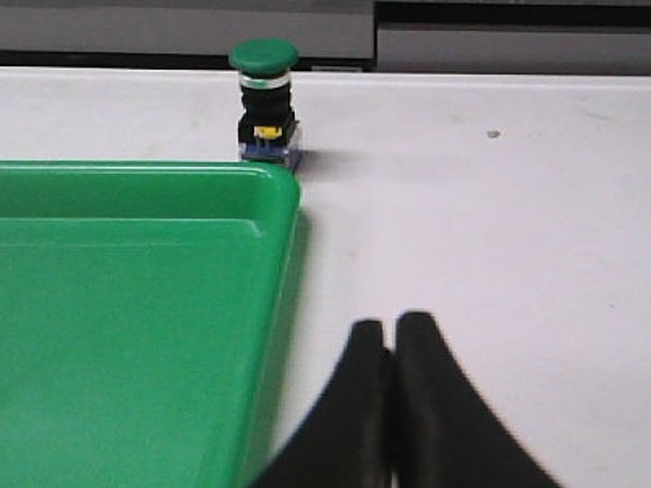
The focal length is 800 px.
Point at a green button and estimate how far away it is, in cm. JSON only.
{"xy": [268, 55], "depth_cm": 44.0}
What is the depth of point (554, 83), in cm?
58.4
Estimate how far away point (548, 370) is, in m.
0.343
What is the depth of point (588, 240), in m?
0.422
